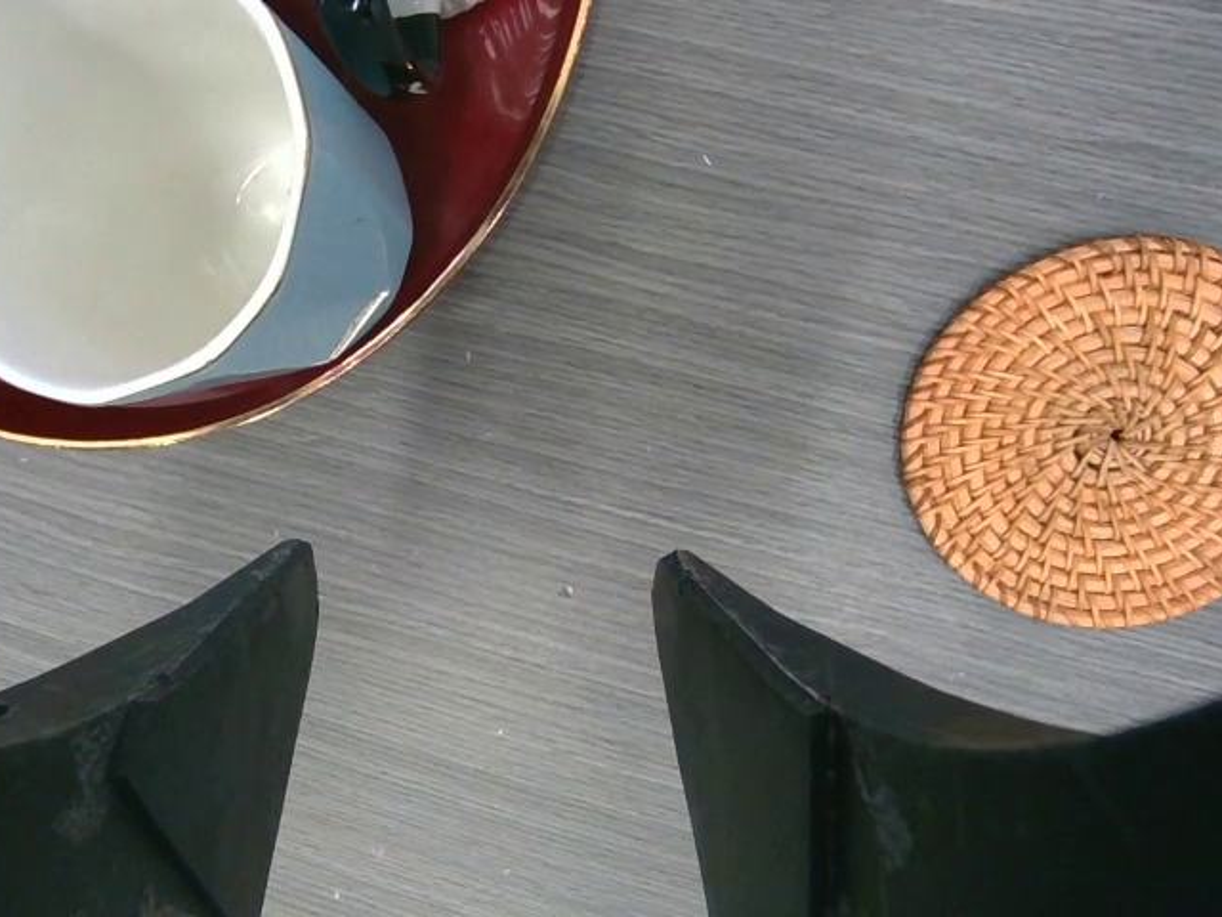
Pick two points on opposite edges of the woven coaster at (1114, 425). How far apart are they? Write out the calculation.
True size ≈ 10.6 cm
Opposite edges: (1110, 241), (1110, 625)
Apparent size = 625 - 241 = 384 px
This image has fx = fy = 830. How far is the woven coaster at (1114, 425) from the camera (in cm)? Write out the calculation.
Depth = focal length × true size / apparent size = 830 × 10.6 / 384 = 22.9 cm
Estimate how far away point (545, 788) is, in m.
0.268
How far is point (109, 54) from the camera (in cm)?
15.4
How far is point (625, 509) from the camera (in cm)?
25.2
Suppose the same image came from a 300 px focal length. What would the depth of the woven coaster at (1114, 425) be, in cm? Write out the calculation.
Depth = focal length × true size / apparent size = 300 × 10.6 / 384 = 8.3 cm
